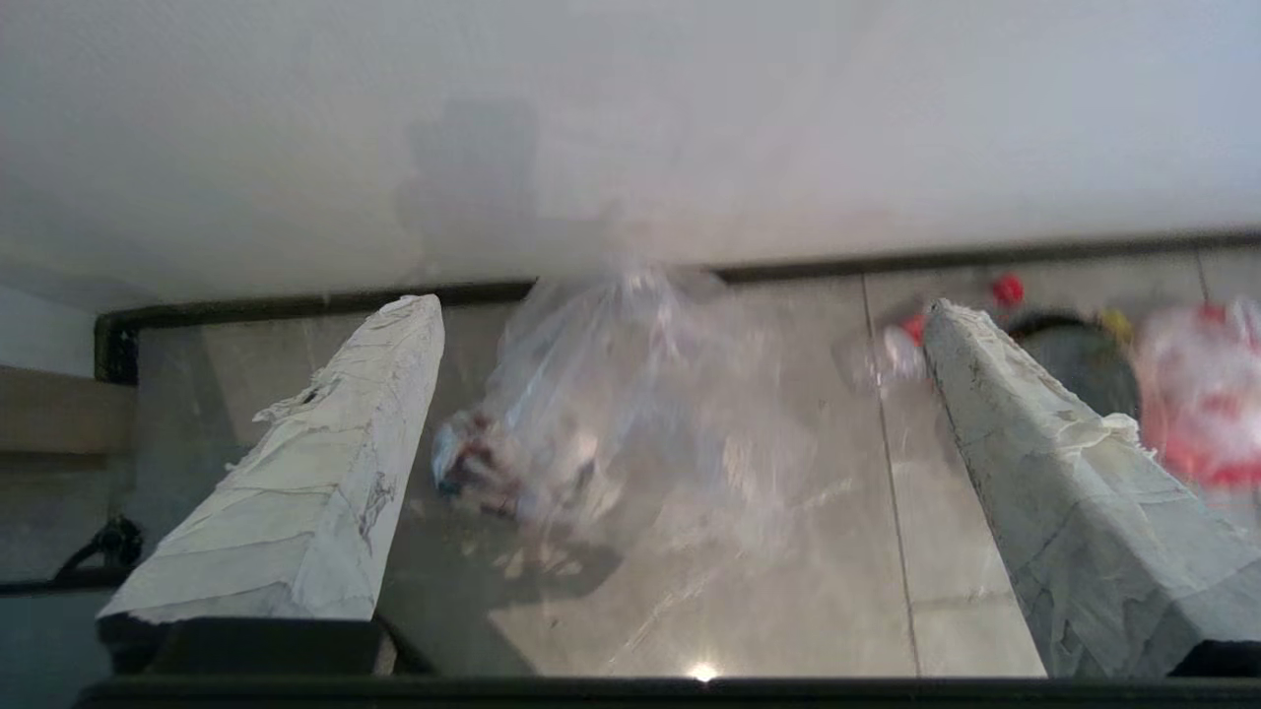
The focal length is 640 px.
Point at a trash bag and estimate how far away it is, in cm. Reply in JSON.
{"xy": [1197, 348], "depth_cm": 72.5}
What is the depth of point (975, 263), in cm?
72.9
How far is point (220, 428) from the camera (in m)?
0.67
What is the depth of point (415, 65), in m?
0.32
